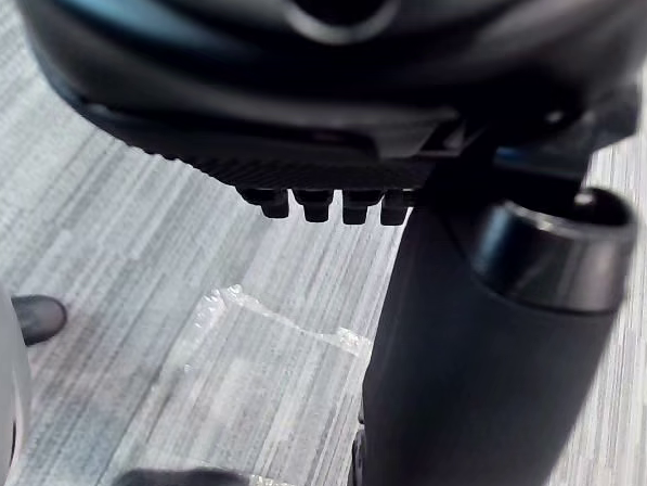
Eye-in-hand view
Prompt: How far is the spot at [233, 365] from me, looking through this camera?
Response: 542 mm.

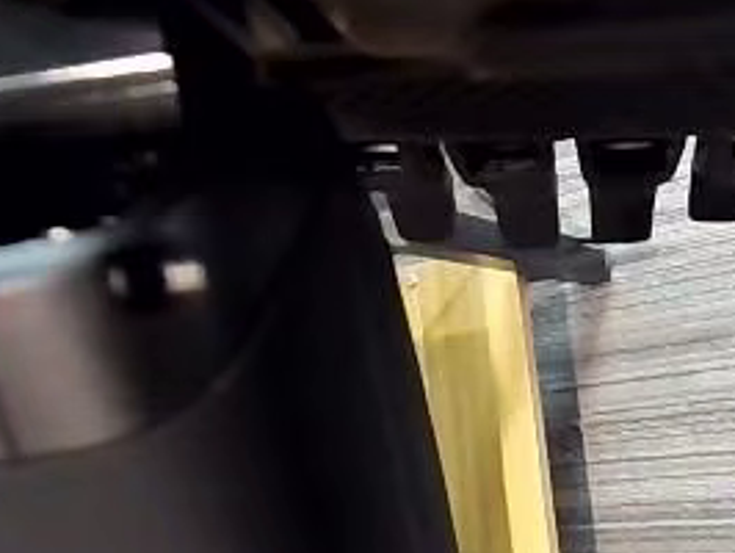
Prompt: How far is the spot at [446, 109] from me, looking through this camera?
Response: 67 mm.

